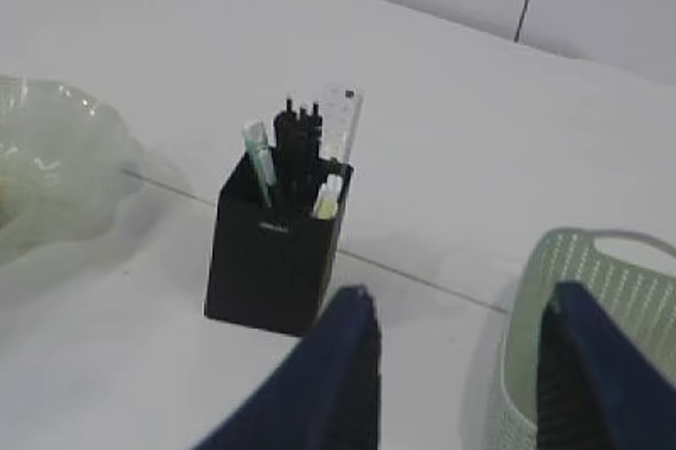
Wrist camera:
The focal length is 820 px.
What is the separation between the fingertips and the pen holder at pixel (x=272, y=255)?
approximately 43.9 centimeters
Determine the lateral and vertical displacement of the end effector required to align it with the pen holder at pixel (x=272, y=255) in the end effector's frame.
left: 11.3 centimeters / down: 22.2 centimeters
